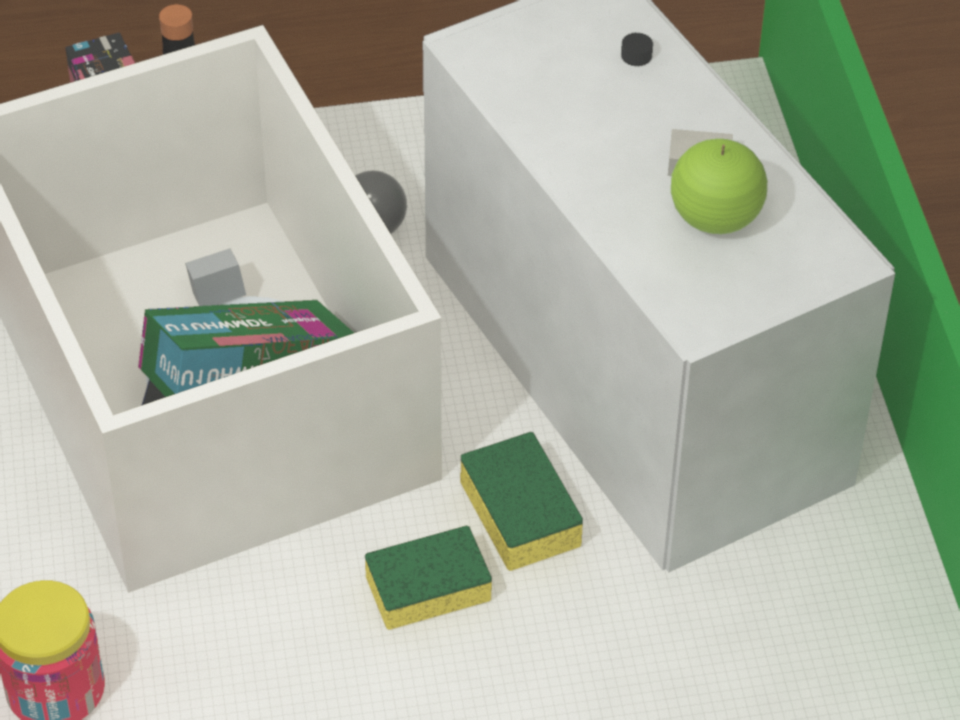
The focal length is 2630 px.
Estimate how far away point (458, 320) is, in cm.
249.7
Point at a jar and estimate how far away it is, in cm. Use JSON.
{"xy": [49, 653], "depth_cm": 211.6}
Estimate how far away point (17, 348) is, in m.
2.45
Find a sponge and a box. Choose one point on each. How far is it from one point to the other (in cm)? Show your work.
Sponge: pixel (521, 501), depth ≈ 230.5 cm
Box: pixel (228, 339), depth ≈ 230.8 cm
Offset across the image ≈ 29.4 cm
Depth offset = 230.8 - 230.5 = 0.3 cm
Total distance = √(offset across the image² + depth offset²) = √(29.4² + 0.3²) = 29.4 cm
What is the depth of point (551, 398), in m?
2.39
